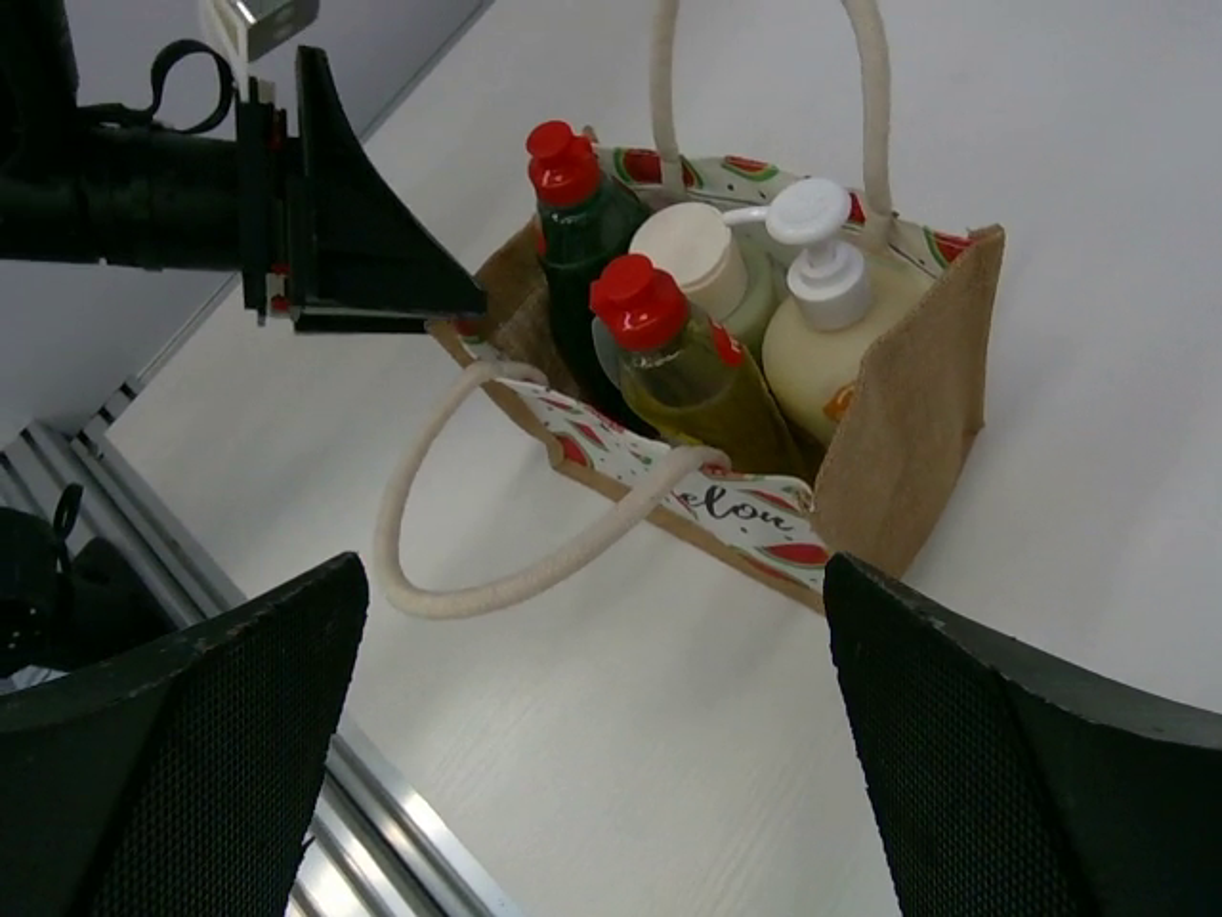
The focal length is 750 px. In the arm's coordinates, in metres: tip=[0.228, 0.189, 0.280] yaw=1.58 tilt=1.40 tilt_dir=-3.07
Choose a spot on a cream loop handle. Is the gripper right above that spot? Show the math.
Cream loop handle: at (464, 602)
Going straight down, the gripper lands at: (772, 757)
Gap right in the picture ≈ -0.078 m
Gap up in the picture ≈ 0.030 m
Picture right, in the arm's axes = (cos(yaw), sin(yaw)) = (cos(1.58), sin(1.58)) = (-0.009, 1.000)
Picture up, in the arm's axes = (-sin(yaw), cos(yaw)) = (-1.000, -0.009)
Move = gap right × picture right + gap up × picture up = -0.078 × (-0.009, 1.000) + 0.030 × (-1.000, -0.009) = (-0.029, -0.078) m
New position = tip + move = (0.228, 0.189) + (-0.029, -0.078) = (0.199, 0.111) m
Length of the move = √((-0.029)² + (-0.078)²) = 0.083 m
Lined up (within 0.02 m)? 0.083 ≥ 0.02, so no
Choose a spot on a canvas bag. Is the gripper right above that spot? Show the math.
Canvas bag: at (875, 497)
Going straight down, the gripper lands at: (772, 757)
Gap right in the picture ≈ 0.065 m
Gap up in the picture ≈ 0.083 m
Picture right, in the arm's axes = (cos(yaw), sin(yaw)) = (cos(1.58), sin(1.58)) = (-0.009, 1.000)
Picture up, in the arm's axes = (-sin(yaw), cos(yaw)) = (-1.000, -0.009)
Move = gap right × picture right + gap up × picture up = 0.065 × (-0.009, 1.000) + 0.083 × (-1.000, -0.009) = (-0.084, 0.064) m
New position = tip + move = (0.228, 0.189) + (-0.084, 0.064) = (0.144, 0.253) m
Length of the move = √((-0.084)² + 0.064²) = 0.106 m
Lined up (within 0.02 m)? 0.106 ≥ 0.02, so no
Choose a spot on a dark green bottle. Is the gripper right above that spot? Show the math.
Dark green bottle: at (592, 214)
Going straight down, the gripper lands at: (772, 757)
Gap right in the picture ≈ -0.034 m
Gap up in the picture ≈ 0.203 m
Picture right, in the arm's axes = (cos(yaw), sin(yaw)) = (cos(1.58), sin(1.58)) = (-0.009, 1.000)
Picture up, in the arm's axes = (-sin(yaw), cos(yaw)) = (-1.000, -0.009)
Move = gap right × picture right + gap up × picture up = -0.034 × (-0.009, 1.000) + 0.203 × (-1.000, -0.009) = (-0.203, -0.036) m
New position = tip + move = (0.228, 0.189) + (-0.203, -0.036) = (0.025, 0.153) m
Length of the move = √((-0.203)² + (-0.036)²) = 0.206 m
Lined up (within 0.02 m)? 0.206 ≥ 0.02, so no
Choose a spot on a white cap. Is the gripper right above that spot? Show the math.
White cap: at (690, 243)
Going straight down, the gripper lands at: (772, 757)
Gap right in the picture ≈ 0.006 m, after correcting for the viewing angle (in raw pixels, the point is left of the landing spot)
Gap up in the picture ≈ 0.188 m
Picture right, in the arm's axes = (cos(yaw), sin(yaw)) = (cos(1.58), sin(1.58)) = (-0.009, 1.000)
Picture up, in the arm's axes = (-sin(yaw), cos(yaw)) = (-1.000, -0.009)
Move = gap right × picture right + gap up × picture up = 0.006 × (-0.009, 1.000) + 0.188 × (-1.000, -0.009) = (-0.188, 0.004) m
New position = tip + move = (0.228, 0.189) + (-0.188, 0.004) = (0.040, 0.193) m
Length of the move = √((-0.188)² + 0.004²) = 0.188 m
Lined up (within 0.02 m)? 0.188 ≥ 0.02, so no
